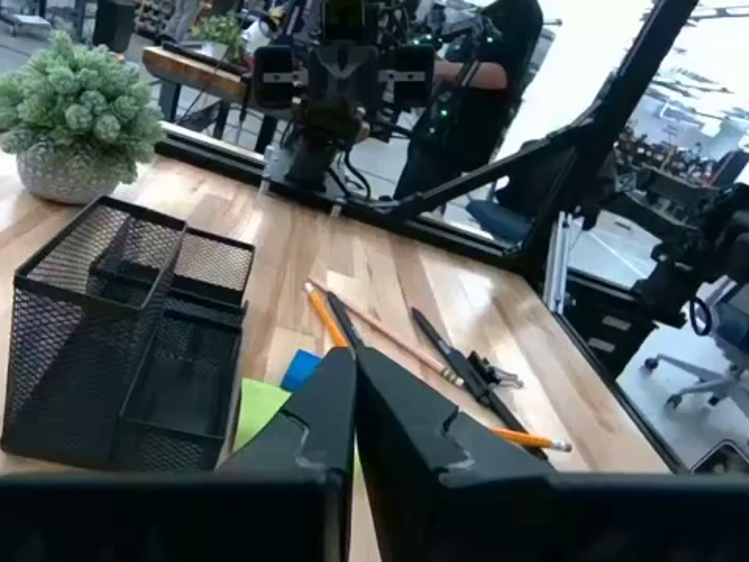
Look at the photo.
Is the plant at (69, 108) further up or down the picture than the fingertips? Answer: up
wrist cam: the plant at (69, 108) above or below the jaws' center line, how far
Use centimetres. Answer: up by 5.1
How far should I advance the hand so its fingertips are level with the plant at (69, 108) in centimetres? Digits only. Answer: 34.0
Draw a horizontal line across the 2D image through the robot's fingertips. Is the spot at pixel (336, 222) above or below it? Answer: above
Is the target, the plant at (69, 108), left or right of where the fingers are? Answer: left
